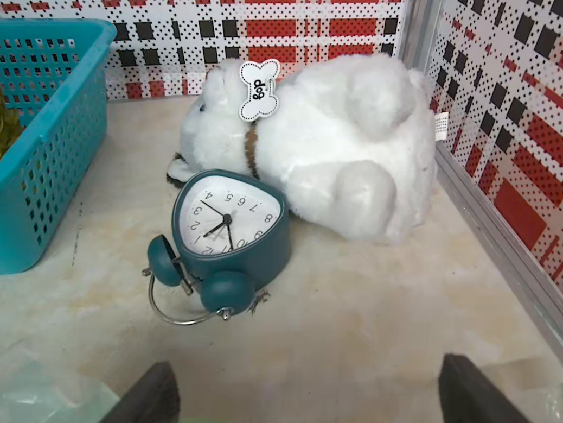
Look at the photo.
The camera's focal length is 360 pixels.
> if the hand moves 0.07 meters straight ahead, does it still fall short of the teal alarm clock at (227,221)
Yes
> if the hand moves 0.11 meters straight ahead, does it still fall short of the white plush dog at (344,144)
Yes
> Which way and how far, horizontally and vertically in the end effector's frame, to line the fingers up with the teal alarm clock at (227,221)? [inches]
Left: 2.4 inches; down: 2.3 inches
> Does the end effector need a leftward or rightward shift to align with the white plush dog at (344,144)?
Right
